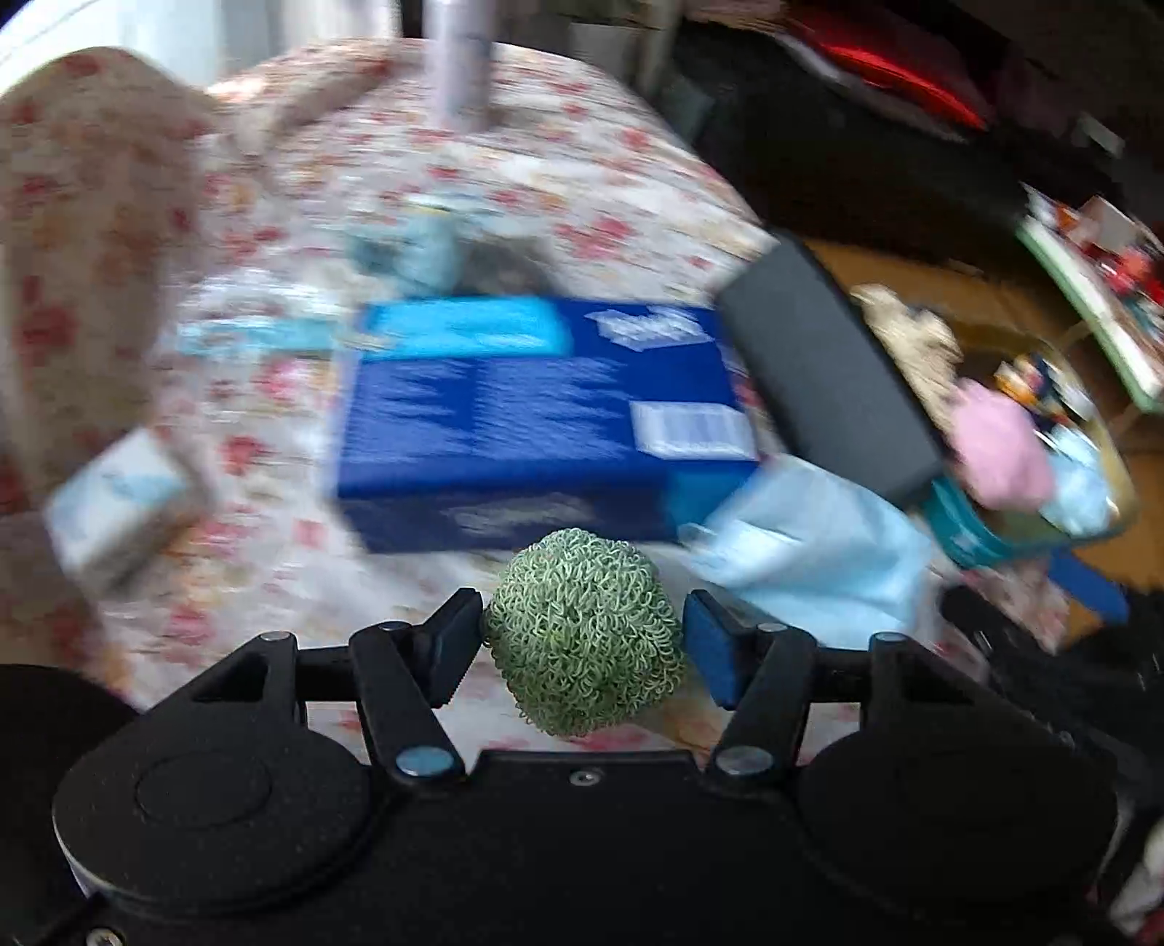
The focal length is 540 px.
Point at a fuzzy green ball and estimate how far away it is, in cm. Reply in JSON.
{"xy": [583, 632], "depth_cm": 12.6}
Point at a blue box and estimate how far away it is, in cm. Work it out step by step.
Location: (495, 422)
Edge pixels: (339, 428), (745, 415)
Apparent span = √((745 − 339)² + (428 − 415)²) = 406 px
Physical span ≈ 14.3 cm
Depth = focal length × physical span / apparent span = 540 × 14.3 / 406 = 19.0 cm
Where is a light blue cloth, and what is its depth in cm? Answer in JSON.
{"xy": [802, 543], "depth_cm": 14.9}
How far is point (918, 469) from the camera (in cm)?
20.0
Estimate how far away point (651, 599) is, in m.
0.132
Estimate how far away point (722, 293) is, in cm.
28.8
